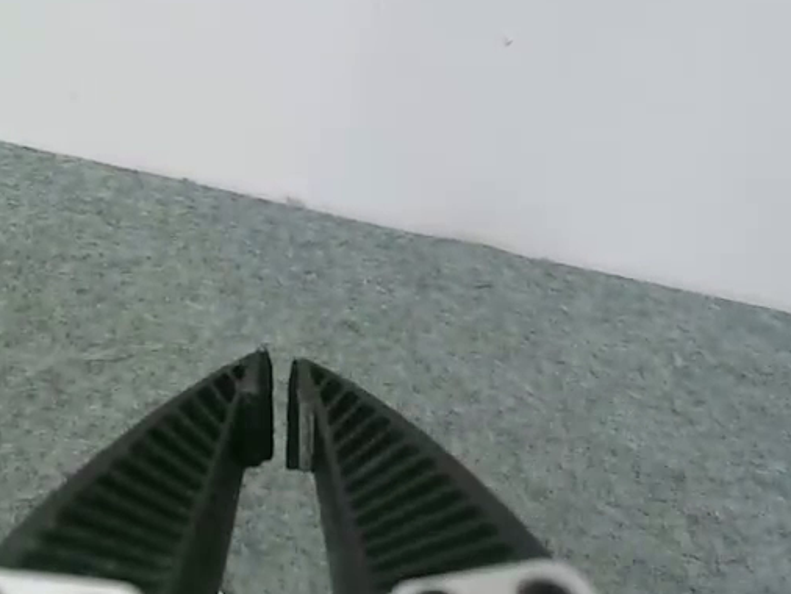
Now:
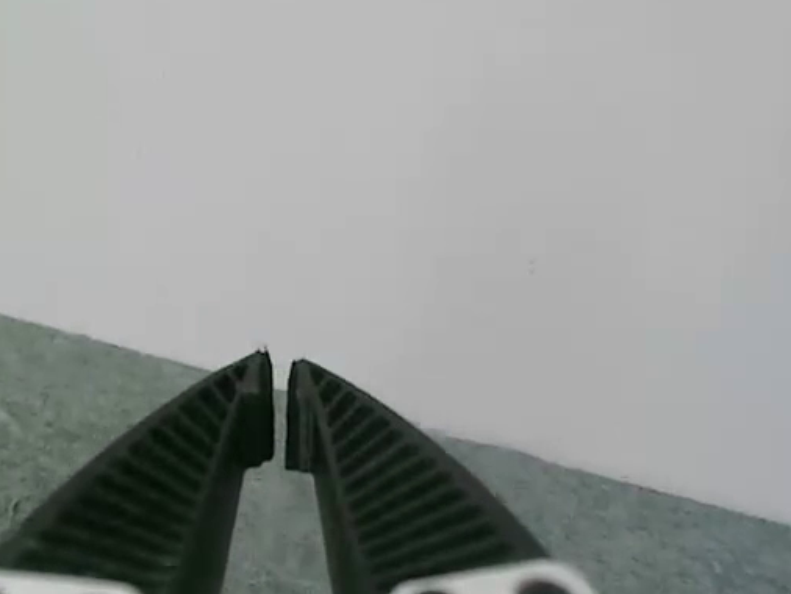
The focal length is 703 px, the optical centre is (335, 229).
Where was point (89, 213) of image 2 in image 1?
out of view
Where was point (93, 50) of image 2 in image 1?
out of view
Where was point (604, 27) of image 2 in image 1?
out of view
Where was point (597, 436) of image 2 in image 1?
[567, 226]
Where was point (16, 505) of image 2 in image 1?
out of view
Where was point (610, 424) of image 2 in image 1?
[582, 213]
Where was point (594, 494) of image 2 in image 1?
[558, 286]
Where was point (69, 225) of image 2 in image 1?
out of view
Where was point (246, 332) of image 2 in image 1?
[174, 127]
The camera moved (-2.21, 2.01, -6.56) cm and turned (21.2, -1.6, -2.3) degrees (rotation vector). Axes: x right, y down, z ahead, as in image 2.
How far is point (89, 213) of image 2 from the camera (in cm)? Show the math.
In image 1: out of view, so can't triangulate
Depth ~ 45.8 cm
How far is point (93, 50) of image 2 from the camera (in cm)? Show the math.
In image 1: out of view, so can't triangulate
Depth ~ 43.2 cm
